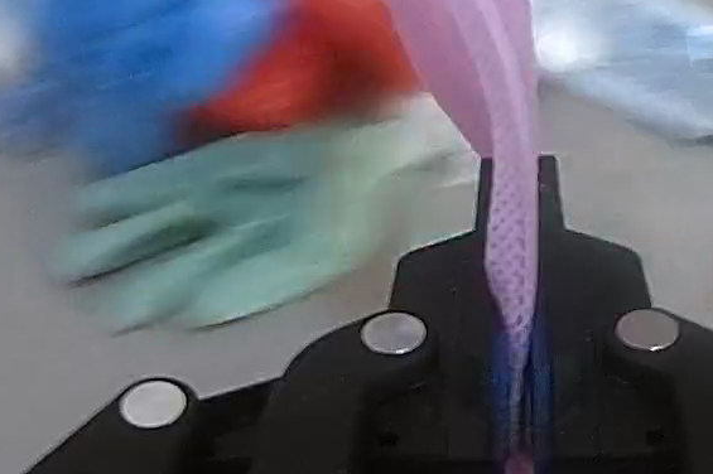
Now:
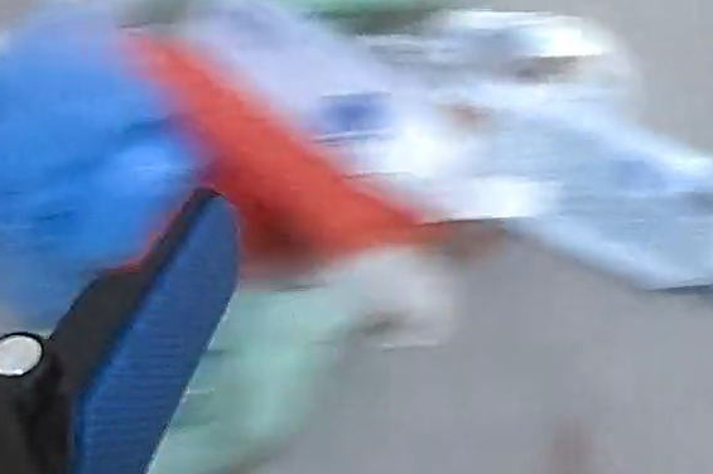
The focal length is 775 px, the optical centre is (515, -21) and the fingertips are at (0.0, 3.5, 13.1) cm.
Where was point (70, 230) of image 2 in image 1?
[161, 66]
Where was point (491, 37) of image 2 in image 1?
out of view
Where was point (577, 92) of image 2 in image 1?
out of view
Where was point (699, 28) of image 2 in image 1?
out of view
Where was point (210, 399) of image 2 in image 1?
[286, 224]
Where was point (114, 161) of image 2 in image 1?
[203, 3]
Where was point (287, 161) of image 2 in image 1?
[364, 8]
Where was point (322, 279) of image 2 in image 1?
[394, 114]
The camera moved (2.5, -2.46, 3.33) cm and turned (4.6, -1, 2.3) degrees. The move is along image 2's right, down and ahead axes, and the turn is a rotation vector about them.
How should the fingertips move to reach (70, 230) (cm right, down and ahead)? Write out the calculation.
Match in image 1: (161, 66)
Lens distortion: too large to triangulate
Depth ≈ 19.9 cm
Right of the camera ≈ -13.6 cm
Down from the camera ≈ 7.7 cm
From the fingertips = (right, down, depth) − fingertips = (-13.6, 7.7, 19.9) − (0.0, 3.5, 13.1) = (-13.6, 4.2, 6.8) cm
Between the fingers? no
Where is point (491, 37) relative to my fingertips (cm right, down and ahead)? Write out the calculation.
Match in image 1: out of view, so can't triangulate
Depth ≈ 28.5 cm
Right of the camera = (x − centre x) × depth / focal length = (491 − 515) × 28.5 / 775 = -0.9 cm
Down from the camera = (y − centre y) × depth / focal length = (37 − (-21)) × 28.5 / 775 = 2.1 cm
From the fingertips = (right, down, depth) − fingertips = (-0.9, 2.1, 28.5) − (0.0, 3.5, 13.1) = (-0.9, -1.4, 15.4) cm
Between the fingers? no
